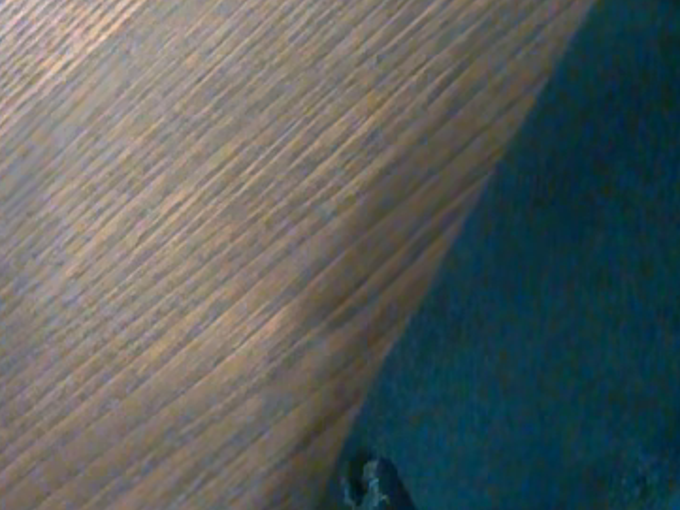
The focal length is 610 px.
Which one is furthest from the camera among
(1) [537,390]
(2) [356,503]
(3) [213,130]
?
(3) [213,130]

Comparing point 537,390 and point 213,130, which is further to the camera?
point 213,130

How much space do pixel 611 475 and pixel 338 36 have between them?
0.340 ft

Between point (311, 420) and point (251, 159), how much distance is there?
57mm

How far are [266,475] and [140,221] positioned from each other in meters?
0.062

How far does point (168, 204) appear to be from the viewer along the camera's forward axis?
137mm

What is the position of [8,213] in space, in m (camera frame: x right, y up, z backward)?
(-0.077, 0.010, -0.146)

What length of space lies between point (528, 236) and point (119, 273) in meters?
0.088

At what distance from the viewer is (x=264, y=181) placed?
0.132m

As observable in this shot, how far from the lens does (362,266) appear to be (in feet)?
0.412

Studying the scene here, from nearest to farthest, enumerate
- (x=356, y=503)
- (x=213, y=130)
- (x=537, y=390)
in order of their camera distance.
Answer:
1. (x=356, y=503)
2. (x=537, y=390)
3. (x=213, y=130)

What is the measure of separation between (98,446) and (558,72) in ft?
0.410

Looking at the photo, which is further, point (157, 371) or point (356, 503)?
point (157, 371)

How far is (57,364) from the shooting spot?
0.457ft

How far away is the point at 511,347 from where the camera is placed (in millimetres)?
116

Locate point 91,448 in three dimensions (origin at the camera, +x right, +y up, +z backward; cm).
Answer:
(-5.5, -4.3, -13.6)

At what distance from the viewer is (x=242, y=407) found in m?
0.129

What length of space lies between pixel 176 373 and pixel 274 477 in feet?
0.100

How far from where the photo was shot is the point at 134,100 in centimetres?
14.1

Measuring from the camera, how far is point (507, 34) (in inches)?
4.85

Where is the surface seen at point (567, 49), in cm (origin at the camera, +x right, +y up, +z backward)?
(4.5, 4.1, -12.0)

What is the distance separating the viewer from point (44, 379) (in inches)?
5.51
